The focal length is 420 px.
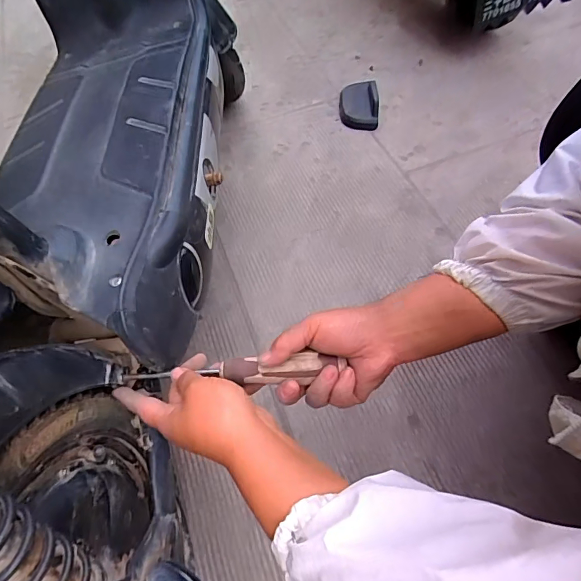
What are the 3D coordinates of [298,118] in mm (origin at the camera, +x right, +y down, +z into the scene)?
(19, -396, 957)

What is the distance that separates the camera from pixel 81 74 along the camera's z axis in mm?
574

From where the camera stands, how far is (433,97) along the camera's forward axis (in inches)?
38.04

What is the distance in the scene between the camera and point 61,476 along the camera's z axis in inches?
14.16

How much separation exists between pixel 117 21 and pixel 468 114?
0.727 m

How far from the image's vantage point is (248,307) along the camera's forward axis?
2.313 feet

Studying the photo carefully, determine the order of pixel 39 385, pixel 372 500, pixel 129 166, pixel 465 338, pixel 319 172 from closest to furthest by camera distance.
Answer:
pixel 372 500, pixel 39 385, pixel 465 338, pixel 129 166, pixel 319 172

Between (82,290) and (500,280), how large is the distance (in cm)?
35.8

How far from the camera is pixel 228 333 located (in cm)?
68.3

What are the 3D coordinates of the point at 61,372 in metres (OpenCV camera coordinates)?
(-0.190, 0.068, 0.349)

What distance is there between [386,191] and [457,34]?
63.1cm

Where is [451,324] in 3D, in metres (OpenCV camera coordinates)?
(0.137, 0.029, 0.358)

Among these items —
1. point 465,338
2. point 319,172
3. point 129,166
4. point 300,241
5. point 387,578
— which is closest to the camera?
point 387,578

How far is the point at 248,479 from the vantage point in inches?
11.55

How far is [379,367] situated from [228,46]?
25.41 inches

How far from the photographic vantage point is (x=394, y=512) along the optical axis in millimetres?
224

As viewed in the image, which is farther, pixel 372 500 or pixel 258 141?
pixel 258 141

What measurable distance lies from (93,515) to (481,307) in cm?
37.7

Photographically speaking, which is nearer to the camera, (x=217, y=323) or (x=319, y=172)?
(x=217, y=323)

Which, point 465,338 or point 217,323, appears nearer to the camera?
point 465,338

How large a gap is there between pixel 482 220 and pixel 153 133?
35.0 cm

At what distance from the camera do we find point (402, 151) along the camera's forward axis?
2.857ft

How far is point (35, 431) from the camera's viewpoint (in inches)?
12.75
